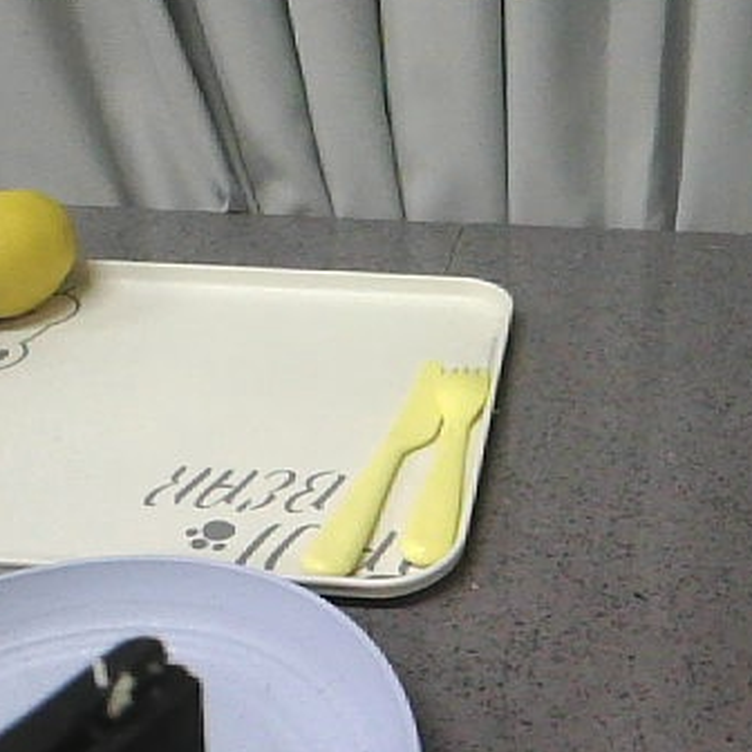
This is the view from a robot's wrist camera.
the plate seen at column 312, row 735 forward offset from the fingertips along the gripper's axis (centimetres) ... 20.9
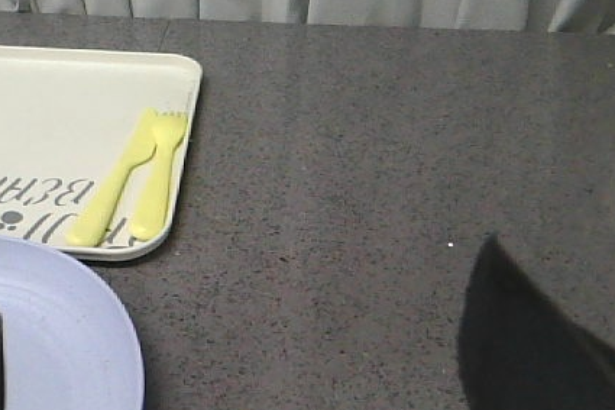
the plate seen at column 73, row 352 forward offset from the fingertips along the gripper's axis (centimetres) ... 20.8
